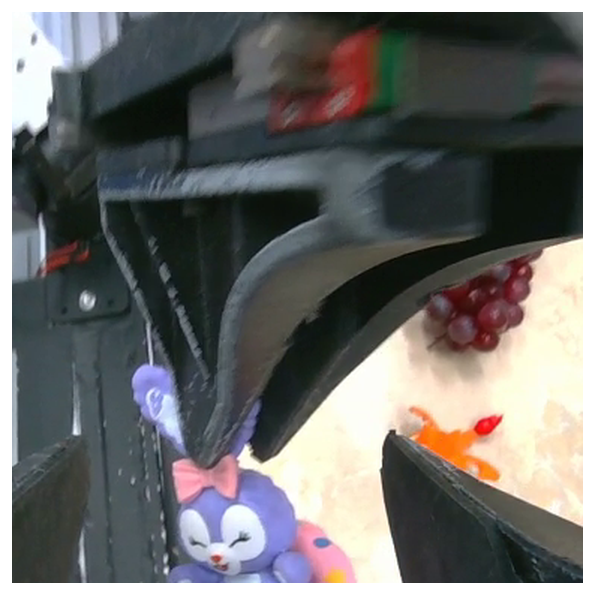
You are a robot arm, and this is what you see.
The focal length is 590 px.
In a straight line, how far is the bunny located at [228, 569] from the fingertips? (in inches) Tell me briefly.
My estimate: 1.6 inches.
